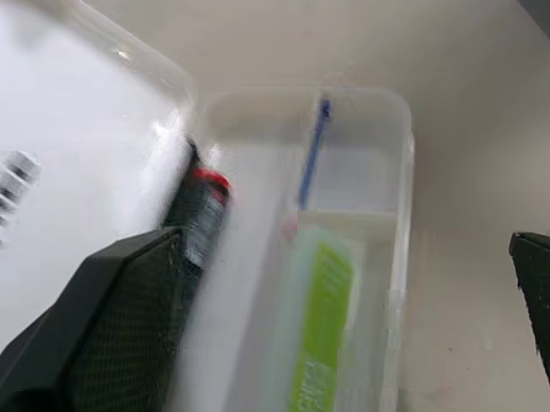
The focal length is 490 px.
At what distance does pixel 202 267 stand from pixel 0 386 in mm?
132

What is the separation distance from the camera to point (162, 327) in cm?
8.7

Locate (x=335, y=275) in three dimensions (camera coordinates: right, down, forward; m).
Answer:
(0.022, 0.025, 0.173)

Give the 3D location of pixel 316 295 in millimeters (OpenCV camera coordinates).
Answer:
(14, 31, 167)

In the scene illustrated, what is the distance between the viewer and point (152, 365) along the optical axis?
3.19 inches

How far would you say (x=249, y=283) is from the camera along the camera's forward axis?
7.47 inches

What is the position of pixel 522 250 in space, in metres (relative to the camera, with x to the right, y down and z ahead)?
(0.051, 0.009, 0.095)

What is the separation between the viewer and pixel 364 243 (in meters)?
0.190

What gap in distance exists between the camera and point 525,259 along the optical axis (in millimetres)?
93

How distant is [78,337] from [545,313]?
78 mm

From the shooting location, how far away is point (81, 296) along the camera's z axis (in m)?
0.070

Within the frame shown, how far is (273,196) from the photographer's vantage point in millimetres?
209

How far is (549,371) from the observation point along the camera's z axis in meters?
0.084

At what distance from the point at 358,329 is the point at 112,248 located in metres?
0.106

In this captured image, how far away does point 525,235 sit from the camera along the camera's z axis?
97mm
